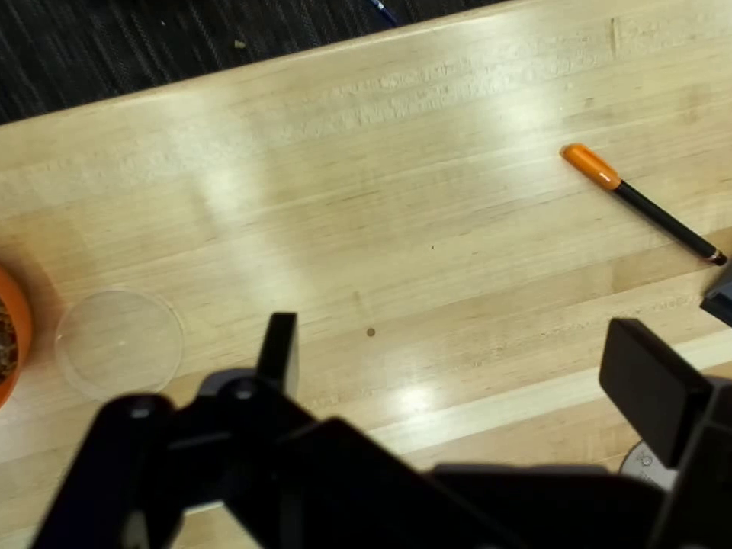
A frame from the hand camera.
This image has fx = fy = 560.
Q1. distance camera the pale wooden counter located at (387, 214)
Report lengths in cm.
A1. Approximately 36.8 centimeters

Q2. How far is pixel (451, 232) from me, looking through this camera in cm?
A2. Approximately 37.8 centimeters

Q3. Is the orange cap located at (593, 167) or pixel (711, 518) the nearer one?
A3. Pixel (711, 518)

